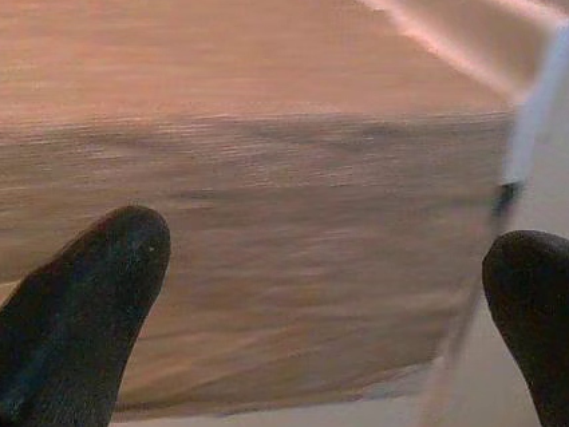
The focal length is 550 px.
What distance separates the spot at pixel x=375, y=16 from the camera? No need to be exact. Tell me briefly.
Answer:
Somewhere near 30cm.
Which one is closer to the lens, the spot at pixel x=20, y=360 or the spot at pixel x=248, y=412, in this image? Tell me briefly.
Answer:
The nearer one is the spot at pixel x=20, y=360.
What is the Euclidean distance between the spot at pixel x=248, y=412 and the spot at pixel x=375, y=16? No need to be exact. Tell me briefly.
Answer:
Close to 23cm.
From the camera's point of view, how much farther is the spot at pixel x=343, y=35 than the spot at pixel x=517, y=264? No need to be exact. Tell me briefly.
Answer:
The spot at pixel x=343, y=35 is 17cm farther back.
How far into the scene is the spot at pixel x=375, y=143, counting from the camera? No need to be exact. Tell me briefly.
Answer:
20cm, roughly.
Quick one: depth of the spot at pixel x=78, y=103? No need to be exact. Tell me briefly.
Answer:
Maybe 18cm.
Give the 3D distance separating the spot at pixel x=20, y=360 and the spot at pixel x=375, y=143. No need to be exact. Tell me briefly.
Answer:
I'd say 16cm.
